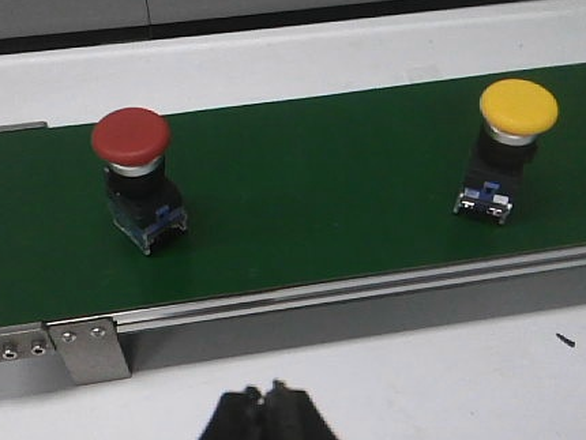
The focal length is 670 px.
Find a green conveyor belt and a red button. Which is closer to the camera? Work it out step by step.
Green conveyor belt: at (326, 188), depth ≈ 41.3 cm
Red button: at (132, 135), depth ≈ 33.6 cm
Depths: 33.6 < 41.3
Answer: red button
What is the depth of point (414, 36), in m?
0.616
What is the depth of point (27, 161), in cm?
42.5
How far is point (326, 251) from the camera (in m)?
0.385
